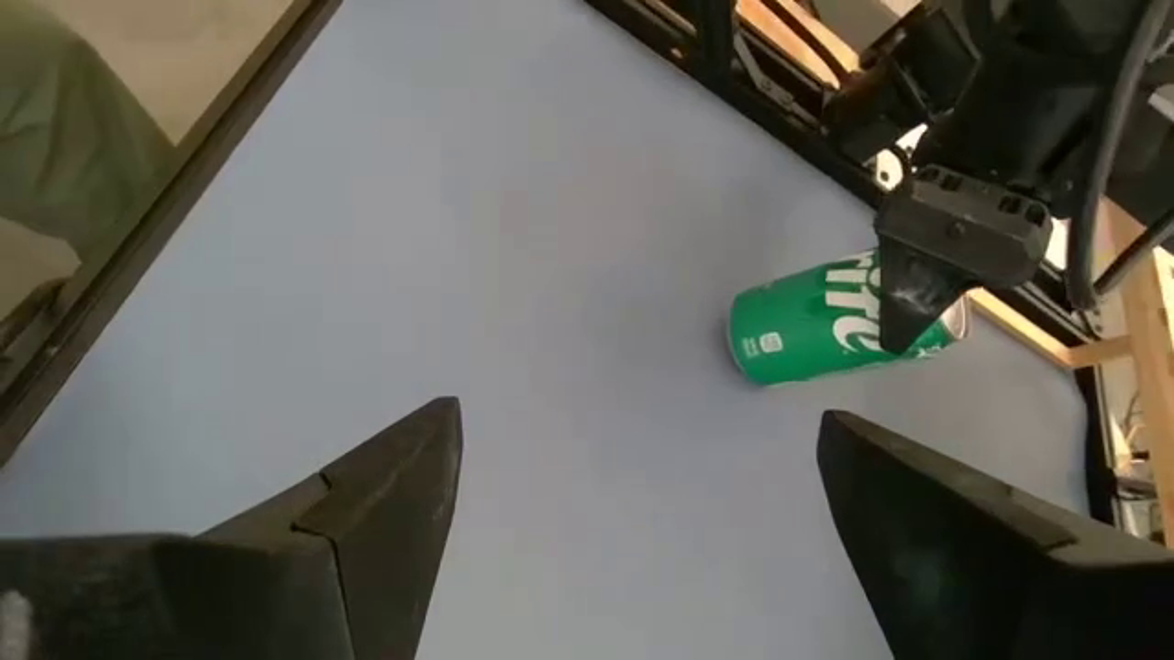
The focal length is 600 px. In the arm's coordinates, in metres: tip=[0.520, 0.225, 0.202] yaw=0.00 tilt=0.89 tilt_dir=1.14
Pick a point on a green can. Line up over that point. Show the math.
Green can: pixel (804, 329)
Going straight down, the gripper lands at: (414, 532)
Error right in the picture ≈ 0.182 m
Error up in the picture ≈ 0.111 m
Picture right, in the arm's axes = (cos(yaw), sin(yaw)) = (cos(0.00), sin(0.00)) = (1.000, 0.000)
Picture up, in the arm's axes = (-sin(yaw), cos(yaw)) = (0.000, 1.000)
Move = error right × picture right + error up × picture up = 0.182 × (1.000, 0.000) + 0.111 × (0.000, 1.000) = (0.182, 0.111) m
Target = tip + move = (0.520, 0.225) + (0.182, 0.111) = (0.702, 0.336) m
Distance to move = √(0.182² + 0.111²) = 0.213 m
Already lined up (within 0.02 m)? 0.213 ≥ 0.02, so no
